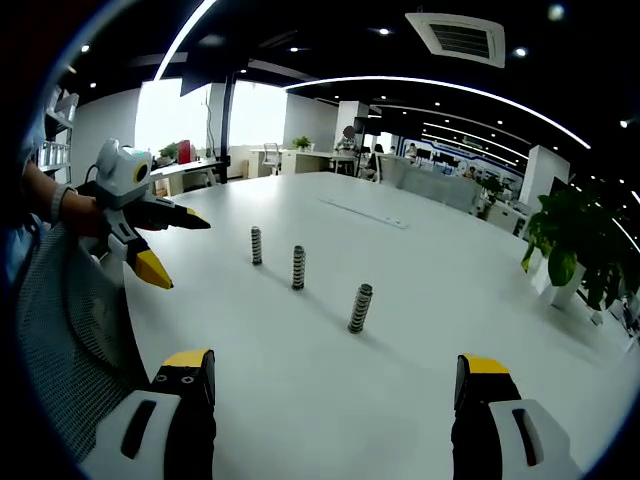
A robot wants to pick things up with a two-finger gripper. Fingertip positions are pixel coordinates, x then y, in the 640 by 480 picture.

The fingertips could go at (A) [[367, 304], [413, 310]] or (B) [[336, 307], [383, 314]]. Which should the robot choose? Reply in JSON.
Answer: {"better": "B", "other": "finger_hits_object"}

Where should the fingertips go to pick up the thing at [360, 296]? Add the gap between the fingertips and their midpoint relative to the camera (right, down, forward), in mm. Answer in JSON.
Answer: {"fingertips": [[334, 305], [385, 315]], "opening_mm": 54, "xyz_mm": [31, 56, 211]}

